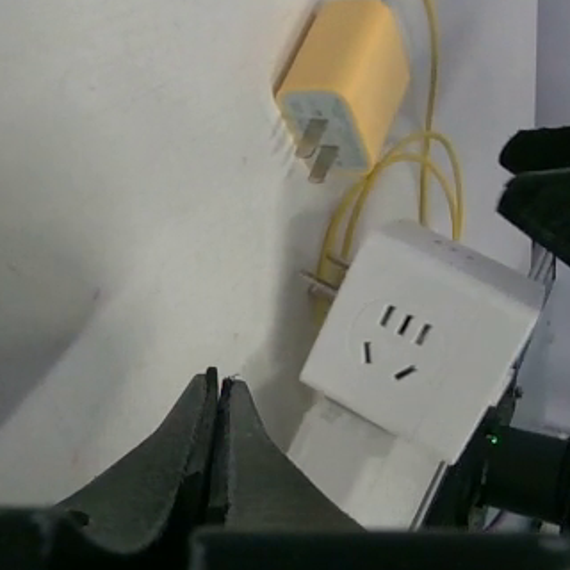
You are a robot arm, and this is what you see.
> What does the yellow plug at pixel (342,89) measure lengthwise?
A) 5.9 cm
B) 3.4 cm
A
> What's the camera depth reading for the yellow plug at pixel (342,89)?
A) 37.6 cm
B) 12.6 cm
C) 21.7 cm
C
